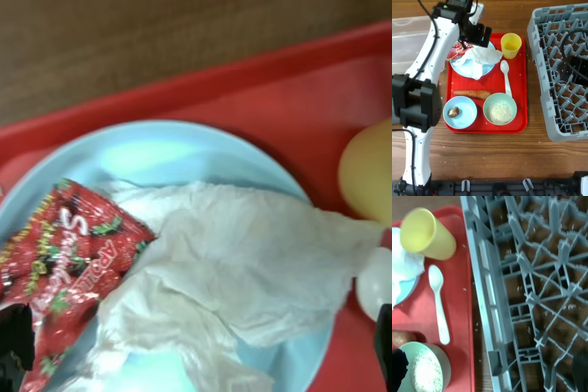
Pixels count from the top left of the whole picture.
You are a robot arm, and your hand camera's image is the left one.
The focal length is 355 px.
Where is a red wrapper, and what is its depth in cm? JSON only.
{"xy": [59, 267], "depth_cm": 17.4}
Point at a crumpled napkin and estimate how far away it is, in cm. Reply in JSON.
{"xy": [239, 272], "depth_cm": 18.4}
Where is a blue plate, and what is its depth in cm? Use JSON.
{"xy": [140, 152], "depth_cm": 18.8}
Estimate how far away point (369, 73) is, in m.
0.21
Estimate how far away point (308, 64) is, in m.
0.20
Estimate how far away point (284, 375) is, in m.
0.21
